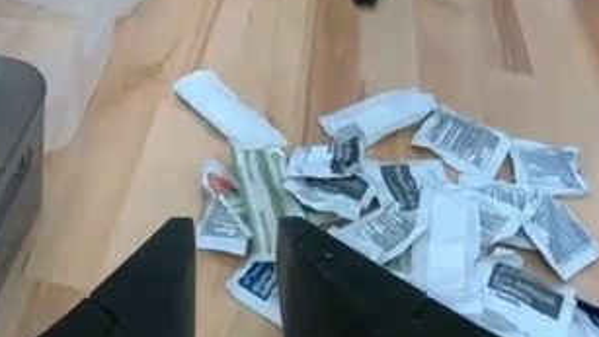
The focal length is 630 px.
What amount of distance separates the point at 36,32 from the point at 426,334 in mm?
445

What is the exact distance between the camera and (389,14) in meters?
0.544

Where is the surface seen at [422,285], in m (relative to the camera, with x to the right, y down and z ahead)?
(0.062, 0.061, 0.353)

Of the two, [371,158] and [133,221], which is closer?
[133,221]

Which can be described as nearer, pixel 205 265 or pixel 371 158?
pixel 205 265

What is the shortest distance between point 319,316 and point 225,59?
0.398m

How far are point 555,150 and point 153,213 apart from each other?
10.75 inches

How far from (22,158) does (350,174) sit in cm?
19.6

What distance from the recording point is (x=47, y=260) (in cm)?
32.6

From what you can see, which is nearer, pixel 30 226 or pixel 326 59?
pixel 30 226

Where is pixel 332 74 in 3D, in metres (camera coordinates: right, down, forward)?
(0.022, -0.069, 0.476)

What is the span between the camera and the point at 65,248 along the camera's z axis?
33.3 centimetres

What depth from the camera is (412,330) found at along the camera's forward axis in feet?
0.231

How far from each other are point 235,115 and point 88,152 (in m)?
0.101

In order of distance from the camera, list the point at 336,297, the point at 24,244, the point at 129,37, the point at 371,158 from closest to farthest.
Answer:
1. the point at 336,297
2. the point at 24,244
3. the point at 371,158
4. the point at 129,37

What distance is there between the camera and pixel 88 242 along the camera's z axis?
33.8 cm

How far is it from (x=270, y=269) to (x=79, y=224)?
0.110m

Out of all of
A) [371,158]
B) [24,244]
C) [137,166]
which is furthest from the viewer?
[371,158]

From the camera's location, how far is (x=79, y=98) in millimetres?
387

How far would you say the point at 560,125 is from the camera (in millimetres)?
484

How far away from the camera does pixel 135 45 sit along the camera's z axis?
0.459 meters

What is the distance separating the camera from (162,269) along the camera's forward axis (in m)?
0.081

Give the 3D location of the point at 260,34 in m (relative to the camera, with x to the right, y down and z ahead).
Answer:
(-0.032, -0.106, 0.495)
